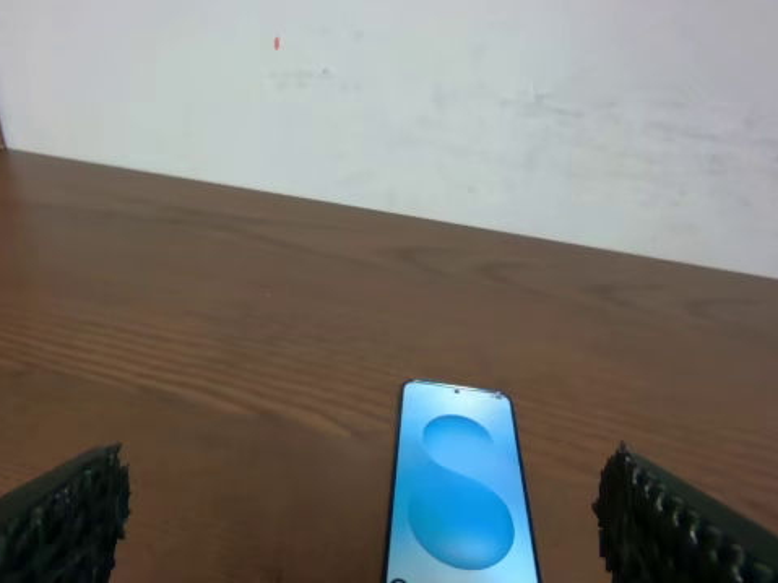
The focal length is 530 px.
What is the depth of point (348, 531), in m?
0.269
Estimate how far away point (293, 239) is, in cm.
53.8
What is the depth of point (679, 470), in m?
0.329
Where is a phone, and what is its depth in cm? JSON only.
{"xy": [458, 536], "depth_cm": 26.4}
